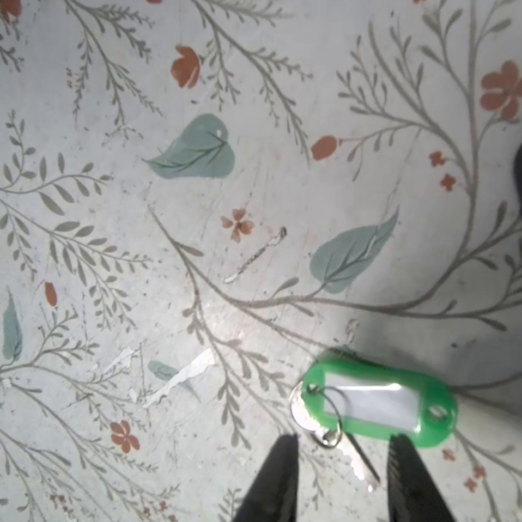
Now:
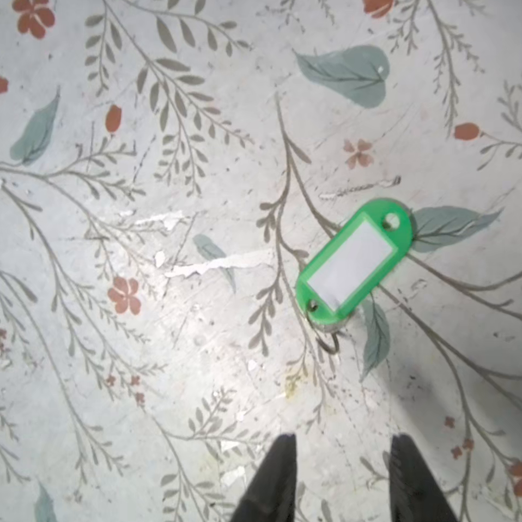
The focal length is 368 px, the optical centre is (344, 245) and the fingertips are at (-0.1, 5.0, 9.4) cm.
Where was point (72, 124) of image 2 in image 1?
[28, 312]
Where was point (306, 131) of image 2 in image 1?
[186, 227]
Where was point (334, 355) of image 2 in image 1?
[307, 426]
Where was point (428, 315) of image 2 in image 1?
[374, 353]
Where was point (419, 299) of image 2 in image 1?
[358, 340]
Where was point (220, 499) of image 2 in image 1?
out of view
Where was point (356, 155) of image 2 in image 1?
[237, 227]
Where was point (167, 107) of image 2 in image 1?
[79, 264]
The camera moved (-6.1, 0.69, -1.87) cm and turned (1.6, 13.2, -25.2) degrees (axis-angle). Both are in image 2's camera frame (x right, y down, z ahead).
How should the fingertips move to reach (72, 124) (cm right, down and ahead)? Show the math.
Same point in image 1: (28, 312)
Lens distortion: small
Without the rotation = (28, 312) rotated by (-1.6, -13.2, 25.2) degrees = (-158, 139)
Parallax in x = -158 − 72 = -230 px
Pixels from centre = -158 − 344 = -502 px
Depth = (focal length × move right − pixels from centre × move ahead) ÷ parallax = (368 × (-6.1) − (-502) × (-1.87)) ÷ (-230) = (-2244.8 − 938.74) ÷ (-230) = -3183.54 ÷ (-230) = 13.8 cm
Right of the camera ≈ -10.2 cm
Down from the camera ≈ -4.3 cm
Offset = (right, down, depth) − fingertips = (-10.2, -4.3, 13.8) − (-0.1, 5.0, 9.4) = (-10.1, -9.3, 4.4) cm
Would the fingertips close on that exact spot? no
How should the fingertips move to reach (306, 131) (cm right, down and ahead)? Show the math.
Same point in image 1: (186, 227)
Lens distortion: small
Without the rotation = (186, 227) rotated by (-1.6, -13.2, 25.2) degrees = (101, 141)
Parallax in x = 101 − 306 = -205 px
Pixels from centre = 101 − 344 = -243 px
Depth = (focal length × move right − pixels from centre × move ahead) ÷ parallax = (368 × (-6.1) − (-243) × (-1.87)) ÷ (-205) = (-2244.8 − 454.41) ÷ (-205) = -2699.21 ÷ (-205) = 13.2 cm
Right of the camera ≈ -1.3 cm
Down from the camera ≈ -3.8 cm
Offset = (right, down, depth) − fingertips = (-1.3, -3.8, 13.2) − (-0.1, 5.0, 9.4) = (-1.2, -8.8, 3.8) cm
Would the fingertips close on that exact spot? no
